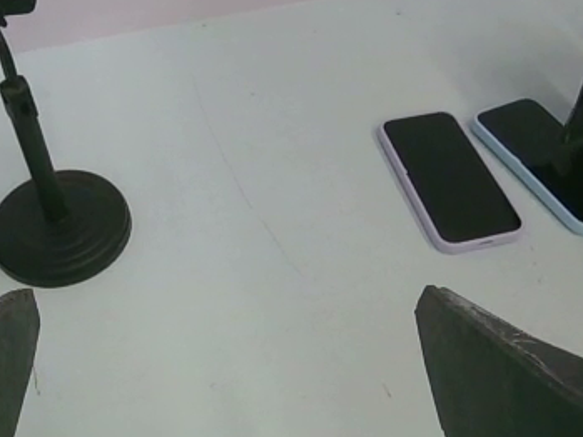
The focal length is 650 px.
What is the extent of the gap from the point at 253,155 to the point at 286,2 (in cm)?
24.3

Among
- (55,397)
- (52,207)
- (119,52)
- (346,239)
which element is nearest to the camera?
(55,397)

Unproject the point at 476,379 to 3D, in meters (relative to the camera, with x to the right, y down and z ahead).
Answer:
(0.031, 0.028, 0.115)

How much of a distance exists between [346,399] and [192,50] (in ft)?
1.320

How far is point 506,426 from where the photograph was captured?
0.104m

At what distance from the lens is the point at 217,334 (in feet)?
1.538

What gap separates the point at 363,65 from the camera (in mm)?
671

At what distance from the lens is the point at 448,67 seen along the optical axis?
0.675m

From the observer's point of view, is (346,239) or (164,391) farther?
(346,239)

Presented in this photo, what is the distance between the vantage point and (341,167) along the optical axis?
1.904 feet

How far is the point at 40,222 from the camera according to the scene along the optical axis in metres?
0.500

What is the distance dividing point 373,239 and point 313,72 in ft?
0.703

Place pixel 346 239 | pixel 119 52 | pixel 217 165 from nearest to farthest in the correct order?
pixel 346 239 < pixel 217 165 < pixel 119 52

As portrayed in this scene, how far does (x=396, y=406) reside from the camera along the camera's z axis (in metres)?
0.444

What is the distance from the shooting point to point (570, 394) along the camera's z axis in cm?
8.6

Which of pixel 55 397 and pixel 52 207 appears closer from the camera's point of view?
pixel 55 397

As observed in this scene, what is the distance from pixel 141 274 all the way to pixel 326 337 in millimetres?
149

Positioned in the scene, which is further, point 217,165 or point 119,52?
point 119,52

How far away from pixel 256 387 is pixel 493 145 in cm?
31.3

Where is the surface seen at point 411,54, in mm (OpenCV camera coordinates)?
(124, -171, 687)

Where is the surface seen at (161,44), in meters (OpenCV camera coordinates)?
(-0.139, -0.185, 0.680)

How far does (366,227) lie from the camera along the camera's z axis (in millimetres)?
539

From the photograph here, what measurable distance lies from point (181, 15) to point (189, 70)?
8.4 cm
